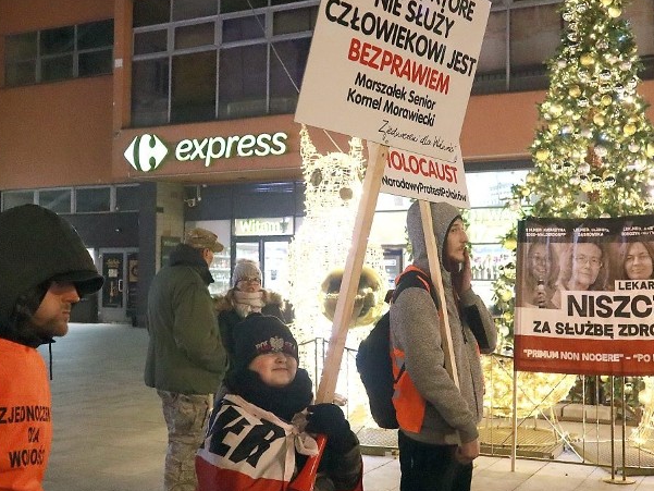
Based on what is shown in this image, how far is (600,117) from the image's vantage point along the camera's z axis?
891cm

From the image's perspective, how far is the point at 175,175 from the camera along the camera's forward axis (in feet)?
72.3

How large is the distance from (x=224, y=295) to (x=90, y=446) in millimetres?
3221

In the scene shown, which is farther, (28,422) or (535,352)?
(535,352)

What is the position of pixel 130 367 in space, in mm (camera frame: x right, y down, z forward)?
(-3812, 2363, 15127)

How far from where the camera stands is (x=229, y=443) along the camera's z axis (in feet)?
9.52

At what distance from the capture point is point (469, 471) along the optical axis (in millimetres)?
3931

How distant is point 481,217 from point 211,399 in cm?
1371

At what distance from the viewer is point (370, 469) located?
7141 millimetres

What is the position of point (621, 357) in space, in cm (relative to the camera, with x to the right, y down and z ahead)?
(245, 93, 631)

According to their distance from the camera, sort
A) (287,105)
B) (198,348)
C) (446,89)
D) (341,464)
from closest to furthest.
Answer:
(341,464) → (446,89) → (198,348) → (287,105)

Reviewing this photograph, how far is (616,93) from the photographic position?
9.10m

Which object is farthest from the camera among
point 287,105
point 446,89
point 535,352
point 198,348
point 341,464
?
point 287,105

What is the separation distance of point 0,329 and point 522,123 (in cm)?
1630

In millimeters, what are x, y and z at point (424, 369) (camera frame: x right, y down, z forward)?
(447, 565, 3498)

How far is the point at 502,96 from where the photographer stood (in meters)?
17.5

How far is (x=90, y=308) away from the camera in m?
26.5

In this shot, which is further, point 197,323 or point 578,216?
point 578,216

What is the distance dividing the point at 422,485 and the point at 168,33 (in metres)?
21.1

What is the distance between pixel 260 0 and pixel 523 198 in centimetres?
1384

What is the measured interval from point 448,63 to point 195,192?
803 inches

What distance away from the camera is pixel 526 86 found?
57.3 ft

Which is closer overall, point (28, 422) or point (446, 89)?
point (28, 422)
